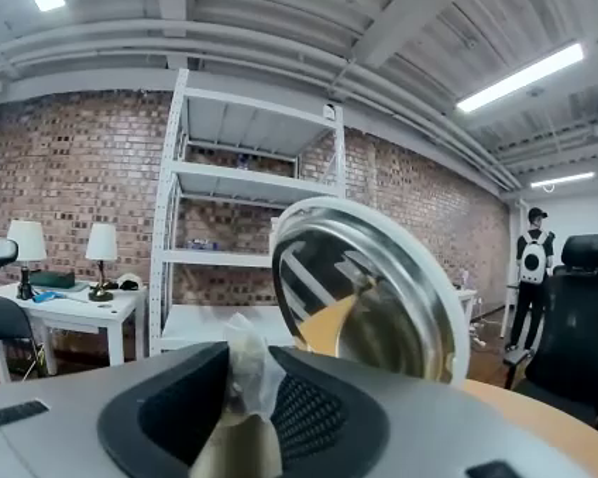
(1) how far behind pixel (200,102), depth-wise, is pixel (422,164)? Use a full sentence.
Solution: Along the viewing axis, pixel (422,164) lies beyond pixel (200,102) by 157 cm.
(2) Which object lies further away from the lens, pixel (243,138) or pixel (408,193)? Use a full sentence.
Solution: Of pixel (243,138) and pixel (408,193), the one with the larger depth is pixel (408,193).
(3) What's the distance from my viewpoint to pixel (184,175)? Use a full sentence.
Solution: In this image, the depth of pixel (184,175) is roughly 90 cm.
